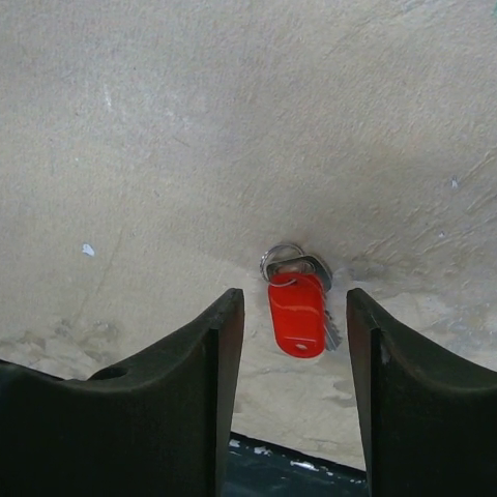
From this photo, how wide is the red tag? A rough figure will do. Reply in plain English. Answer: Edge to edge, the red tag spans 2 centimetres.
